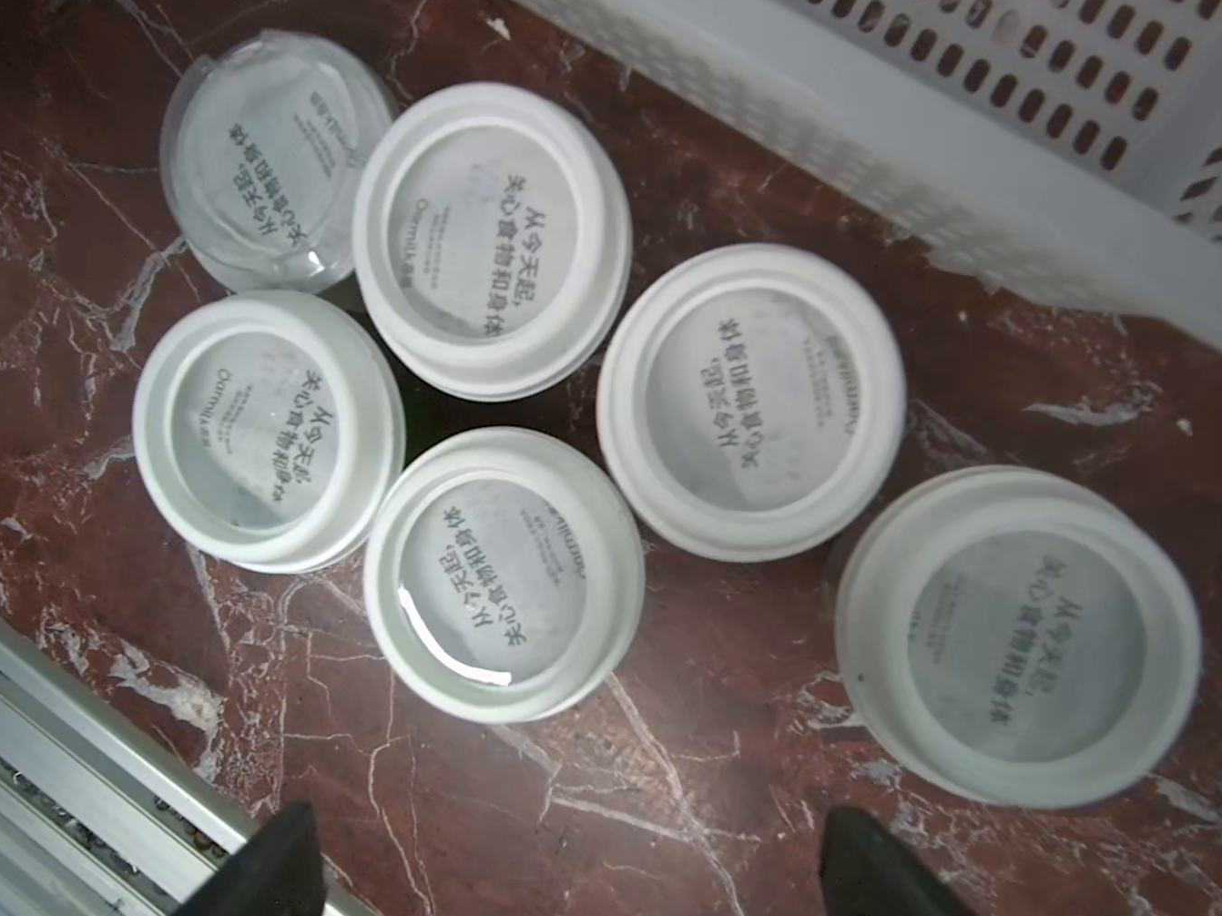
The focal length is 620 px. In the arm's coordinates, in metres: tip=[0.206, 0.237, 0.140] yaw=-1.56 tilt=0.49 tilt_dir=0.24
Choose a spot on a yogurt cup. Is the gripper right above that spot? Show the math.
Yogurt cup: at (493, 206)
Spot straight below the gripper: (613, 643)
Gap right in the image ≈ -0.028 m
Gap up in the image ≈ 0.118 m
Image right, in the arm's axes = (cos(yaw), sin(yaw)) = (cos(-1.56), sin(-1.56)) = (0.011, -1.000)
Image up, in the arm's axes = (-sin(yaw), cos(yaw)) = (1.000, 0.011)
Move = gap right · image right + gap up · image up = -0.028 · (0.011, -1.000) + 0.118 · (1.000, 0.011) = (0.118, 0.029) m
Target = tip + move = (0.206, 0.237) + (0.118, 0.029) = (0.324, 0.266) m
Distance to move = √(0.118² + 0.029²) = 0.122 m
Lined up (within 0.02 m)? 0.122 ≥ 0.02, so no
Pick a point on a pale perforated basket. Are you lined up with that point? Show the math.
Pale perforated basket: at (1142, 133)
Spot straight below the gripper: (613, 643)
Gap right in the image ≈ 0.164 m
Gap up in the image ≈ 0.156 m
Image right, in the arm's axes = (cos(yaw), sin(yaw)) = (cos(-1.56), sin(-1.56)) = (0.011, -1.000)
Image up, in the arm's axes = (-sin(yaw), cos(yaw)) = (1.000, 0.011)
Move = gap right · image right + gap up · image up = 0.164 · (0.011, -1.000) + 0.156 · (1.000, 0.011) = (0.158, -0.162) m
Target = tip + move = (0.206, 0.237) + (0.158, -0.162) = (0.364, 0.075) m
Distance to move = √(0.158² + (-0.162)²) = 0.226 m
Lined up (within 0.02 m)? 0.226 ≥ 0.02, so no
